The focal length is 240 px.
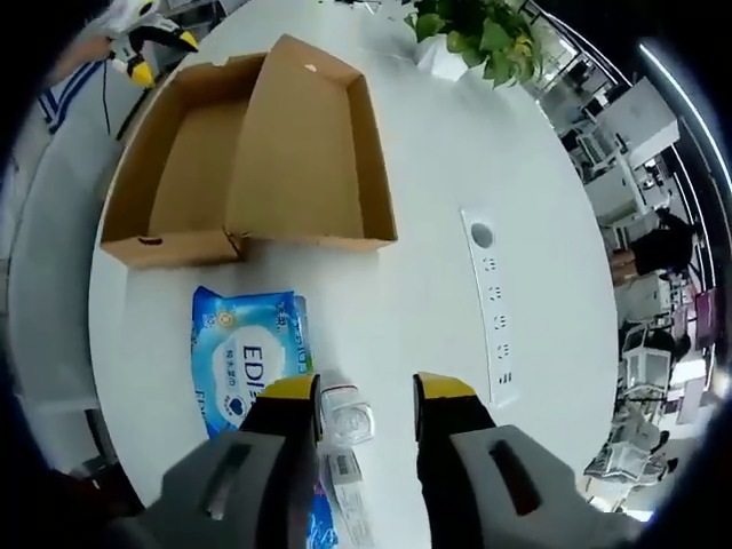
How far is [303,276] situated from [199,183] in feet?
0.624

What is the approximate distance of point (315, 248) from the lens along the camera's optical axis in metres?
0.261

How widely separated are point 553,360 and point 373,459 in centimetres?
34.0

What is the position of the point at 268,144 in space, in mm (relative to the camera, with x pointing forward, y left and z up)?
(199, 97, 123)

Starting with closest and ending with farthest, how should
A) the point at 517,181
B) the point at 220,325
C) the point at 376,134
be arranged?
1. the point at 220,325
2. the point at 376,134
3. the point at 517,181

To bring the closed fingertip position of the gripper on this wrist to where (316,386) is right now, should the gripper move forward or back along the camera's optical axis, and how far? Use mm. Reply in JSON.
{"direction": "back", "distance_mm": 35}

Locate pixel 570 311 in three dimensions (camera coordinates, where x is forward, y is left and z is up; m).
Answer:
(0.347, -0.405, -0.083)

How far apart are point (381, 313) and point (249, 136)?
0.230 metres

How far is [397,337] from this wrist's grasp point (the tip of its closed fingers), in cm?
13.4

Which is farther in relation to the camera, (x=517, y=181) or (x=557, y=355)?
(x=517, y=181)

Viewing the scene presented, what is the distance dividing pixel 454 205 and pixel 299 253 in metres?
0.226

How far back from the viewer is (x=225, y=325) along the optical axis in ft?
0.614

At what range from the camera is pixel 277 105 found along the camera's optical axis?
0.707ft

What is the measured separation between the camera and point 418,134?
0.348 metres

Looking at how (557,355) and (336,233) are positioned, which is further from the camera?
(557,355)

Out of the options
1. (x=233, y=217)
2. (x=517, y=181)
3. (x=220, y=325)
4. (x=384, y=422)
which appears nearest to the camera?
(x=233, y=217)

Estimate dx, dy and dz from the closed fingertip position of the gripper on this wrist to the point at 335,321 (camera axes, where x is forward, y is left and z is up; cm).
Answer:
(12.0, 4.4, 0.1)

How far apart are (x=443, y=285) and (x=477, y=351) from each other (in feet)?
0.331

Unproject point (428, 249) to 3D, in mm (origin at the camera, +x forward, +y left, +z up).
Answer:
(295, -77, 26)

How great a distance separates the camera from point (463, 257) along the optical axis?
30.6 centimetres

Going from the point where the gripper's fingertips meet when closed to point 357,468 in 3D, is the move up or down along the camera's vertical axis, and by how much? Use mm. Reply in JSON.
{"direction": "down", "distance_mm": 137}

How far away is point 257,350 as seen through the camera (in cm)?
18.6

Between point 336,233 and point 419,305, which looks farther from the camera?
point 419,305

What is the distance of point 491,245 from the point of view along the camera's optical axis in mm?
324

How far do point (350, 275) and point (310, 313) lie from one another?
0.061 meters

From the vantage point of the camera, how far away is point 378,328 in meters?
0.256

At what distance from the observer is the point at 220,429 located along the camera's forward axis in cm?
16.0
